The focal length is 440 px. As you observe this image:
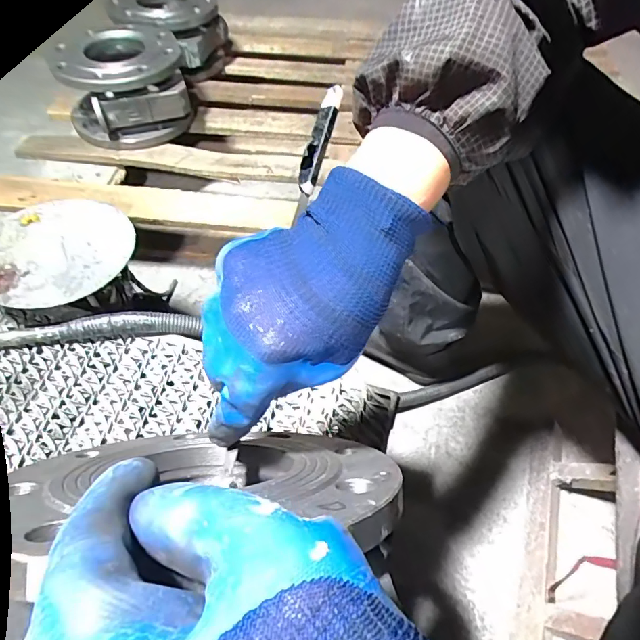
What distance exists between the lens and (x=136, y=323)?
46.5 cm

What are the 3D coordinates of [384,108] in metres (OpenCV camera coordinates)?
(0.036, -0.118, 0.247)

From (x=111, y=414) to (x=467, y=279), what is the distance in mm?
415

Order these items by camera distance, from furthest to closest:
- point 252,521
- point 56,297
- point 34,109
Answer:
point 34,109, point 56,297, point 252,521

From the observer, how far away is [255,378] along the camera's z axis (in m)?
0.223

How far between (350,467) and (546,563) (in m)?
0.424

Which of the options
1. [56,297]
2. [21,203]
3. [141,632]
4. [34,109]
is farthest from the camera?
[34,109]

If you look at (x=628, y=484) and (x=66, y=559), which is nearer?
(x=66, y=559)

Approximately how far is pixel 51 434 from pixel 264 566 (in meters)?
0.391

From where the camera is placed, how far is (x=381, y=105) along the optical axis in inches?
9.81

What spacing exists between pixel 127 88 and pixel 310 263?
0.629 metres

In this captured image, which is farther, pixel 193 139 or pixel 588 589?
pixel 193 139

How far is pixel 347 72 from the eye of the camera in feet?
3.231

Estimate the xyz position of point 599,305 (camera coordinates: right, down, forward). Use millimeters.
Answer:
(208, -11, 330)

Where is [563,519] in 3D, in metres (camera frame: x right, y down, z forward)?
(0.325, 0.266, 0.591)

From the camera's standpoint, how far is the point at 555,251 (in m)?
0.337

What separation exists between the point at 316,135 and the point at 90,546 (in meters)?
0.242

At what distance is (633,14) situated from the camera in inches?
8.56

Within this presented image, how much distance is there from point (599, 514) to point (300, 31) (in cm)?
118.2

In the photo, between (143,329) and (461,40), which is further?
(143,329)

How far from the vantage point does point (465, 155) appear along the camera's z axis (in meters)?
0.242

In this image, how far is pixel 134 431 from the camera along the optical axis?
1.379 feet

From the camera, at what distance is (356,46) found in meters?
1.108
